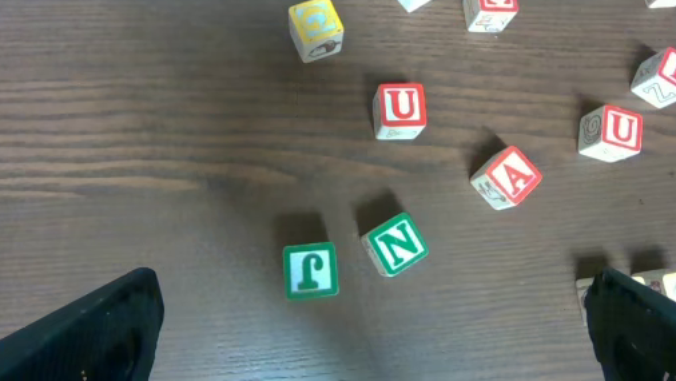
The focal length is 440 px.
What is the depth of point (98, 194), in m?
0.275
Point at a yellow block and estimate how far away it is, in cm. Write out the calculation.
Position in the image: (315, 19)
Edge pixels: (297, 29), (334, 11)
Apparent size = √((334 - 297)² + (29 - 11)²) = 41 px
Actual size ≈ 2.9 cm
Depth = focal length · actual size / apparent size = 440 · 2.9 / 41 = 31.1 cm
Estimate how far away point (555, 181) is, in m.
0.321
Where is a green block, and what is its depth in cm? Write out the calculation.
Position in the image: (309, 258)
Edge pixels: (284, 273), (337, 268)
Apparent size = √((337 - 284)² + (273 - 268)²) = 53 px
Actual size ≈ 3.1 cm
Depth = focal length · actual size / apparent size = 440 · 3.1 / 53 = 25.7 cm
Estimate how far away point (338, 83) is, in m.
0.319
